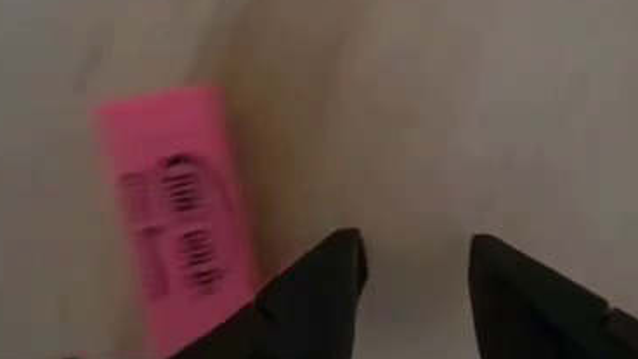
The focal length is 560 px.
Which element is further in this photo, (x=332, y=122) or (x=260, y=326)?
(x=332, y=122)

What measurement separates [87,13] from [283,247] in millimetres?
48

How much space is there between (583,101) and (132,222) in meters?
0.079

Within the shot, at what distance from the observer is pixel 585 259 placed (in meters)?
0.097

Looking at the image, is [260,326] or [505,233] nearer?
[260,326]

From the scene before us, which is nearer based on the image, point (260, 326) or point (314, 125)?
point (260, 326)

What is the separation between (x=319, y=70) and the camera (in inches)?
3.65

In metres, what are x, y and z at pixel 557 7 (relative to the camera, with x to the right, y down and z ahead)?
(0.042, -0.031, 0.096)

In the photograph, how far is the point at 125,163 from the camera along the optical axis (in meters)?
0.091

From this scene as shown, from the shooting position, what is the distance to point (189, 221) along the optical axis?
93 mm

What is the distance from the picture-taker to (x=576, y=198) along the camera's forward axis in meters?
0.095

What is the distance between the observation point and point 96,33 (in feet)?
0.291

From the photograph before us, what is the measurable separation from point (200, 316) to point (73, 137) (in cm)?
3.5

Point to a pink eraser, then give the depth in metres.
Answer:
[170,219], 0.093 metres

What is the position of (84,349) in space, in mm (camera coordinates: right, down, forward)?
(-39, 28, 97)

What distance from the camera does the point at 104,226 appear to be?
0.307ft

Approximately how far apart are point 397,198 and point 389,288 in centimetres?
1.5

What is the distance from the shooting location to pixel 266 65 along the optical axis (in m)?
0.092
